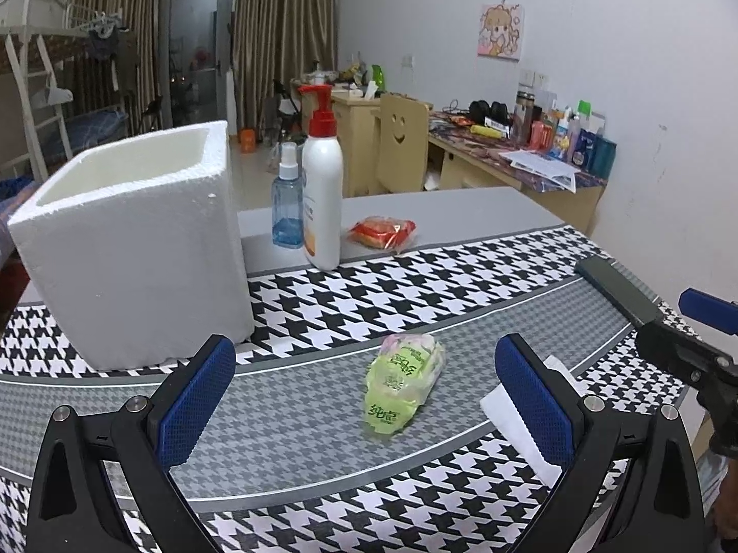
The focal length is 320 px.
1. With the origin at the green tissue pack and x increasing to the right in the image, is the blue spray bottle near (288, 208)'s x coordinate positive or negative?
negative
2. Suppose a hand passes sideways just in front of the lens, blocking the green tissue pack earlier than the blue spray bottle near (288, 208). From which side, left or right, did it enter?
right
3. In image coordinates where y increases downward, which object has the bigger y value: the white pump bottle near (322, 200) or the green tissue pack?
the green tissue pack
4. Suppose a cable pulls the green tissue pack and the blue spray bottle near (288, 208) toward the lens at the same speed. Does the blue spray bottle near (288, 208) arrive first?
no
